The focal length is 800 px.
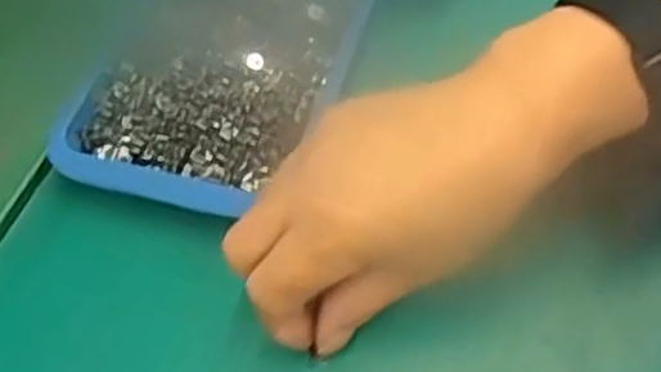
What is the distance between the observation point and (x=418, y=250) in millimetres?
276

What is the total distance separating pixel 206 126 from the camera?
0.36 meters

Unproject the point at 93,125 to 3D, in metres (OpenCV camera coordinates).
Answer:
(-0.106, -0.028, 0.379)

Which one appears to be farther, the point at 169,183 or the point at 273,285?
the point at 169,183

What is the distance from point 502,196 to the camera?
0.887 ft

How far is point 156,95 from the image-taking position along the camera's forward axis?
37.0 centimetres

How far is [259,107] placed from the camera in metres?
0.36

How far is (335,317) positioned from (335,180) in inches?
2.44

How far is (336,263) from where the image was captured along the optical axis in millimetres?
273

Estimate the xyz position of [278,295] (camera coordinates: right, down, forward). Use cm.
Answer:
(-1.7, 3.8, 28.4)

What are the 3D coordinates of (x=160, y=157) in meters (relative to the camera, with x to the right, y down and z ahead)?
(-0.073, -0.013, 0.360)

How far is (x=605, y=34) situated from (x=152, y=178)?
0.20 meters

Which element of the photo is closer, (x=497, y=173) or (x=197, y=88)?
(x=497, y=173)

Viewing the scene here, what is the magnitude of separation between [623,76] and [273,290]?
143 millimetres

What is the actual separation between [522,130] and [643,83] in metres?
0.05

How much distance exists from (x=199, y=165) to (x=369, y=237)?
4.51 inches

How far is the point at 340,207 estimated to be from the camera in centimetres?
26.9

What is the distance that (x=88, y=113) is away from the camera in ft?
1.25

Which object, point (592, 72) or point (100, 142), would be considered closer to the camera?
point (592, 72)

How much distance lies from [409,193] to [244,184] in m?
0.11

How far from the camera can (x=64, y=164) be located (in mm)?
362
